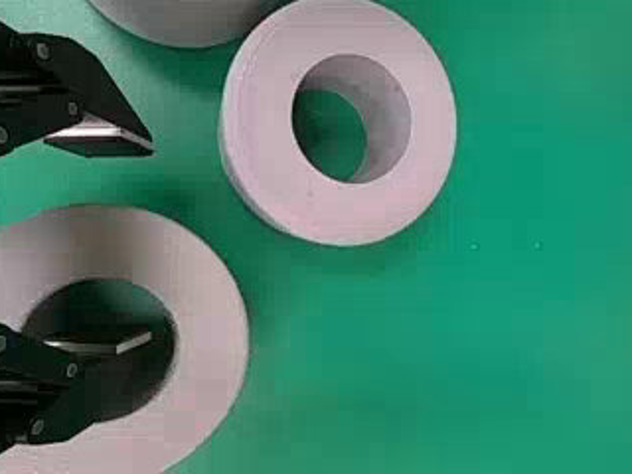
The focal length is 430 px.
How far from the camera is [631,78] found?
26.5 centimetres

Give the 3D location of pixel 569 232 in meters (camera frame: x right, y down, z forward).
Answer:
(0.158, -0.003, 0.258)

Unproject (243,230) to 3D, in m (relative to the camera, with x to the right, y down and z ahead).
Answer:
(-0.034, -0.003, 0.207)

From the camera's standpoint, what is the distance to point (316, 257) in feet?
0.71

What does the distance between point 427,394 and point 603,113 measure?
0.675 feet

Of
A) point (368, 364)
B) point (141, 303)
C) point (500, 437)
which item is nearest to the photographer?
point (141, 303)

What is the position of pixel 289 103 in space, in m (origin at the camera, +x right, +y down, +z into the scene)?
(-0.010, -0.049, 0.158)

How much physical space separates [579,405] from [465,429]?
86 millimetres

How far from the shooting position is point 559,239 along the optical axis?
25.6 centimetres

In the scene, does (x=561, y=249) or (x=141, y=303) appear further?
(x=561, y=249)

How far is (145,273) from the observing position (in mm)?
144

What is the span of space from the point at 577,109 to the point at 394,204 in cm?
16.9

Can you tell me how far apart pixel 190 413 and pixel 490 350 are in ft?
0.58

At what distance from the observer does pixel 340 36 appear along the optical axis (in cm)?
16.2

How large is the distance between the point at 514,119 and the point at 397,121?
4.13 inches

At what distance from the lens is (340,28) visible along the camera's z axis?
0.530ft

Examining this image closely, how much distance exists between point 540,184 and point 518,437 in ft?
0.51

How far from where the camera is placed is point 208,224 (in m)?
0.20

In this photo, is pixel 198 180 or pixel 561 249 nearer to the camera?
pixel 198 180

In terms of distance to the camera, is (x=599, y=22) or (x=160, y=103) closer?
(x=160, y=103)

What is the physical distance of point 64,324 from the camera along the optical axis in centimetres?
18.0

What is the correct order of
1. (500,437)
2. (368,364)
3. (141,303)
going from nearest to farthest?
(141,303)
(368,364)
(500,437)

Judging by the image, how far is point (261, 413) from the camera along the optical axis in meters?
0.21
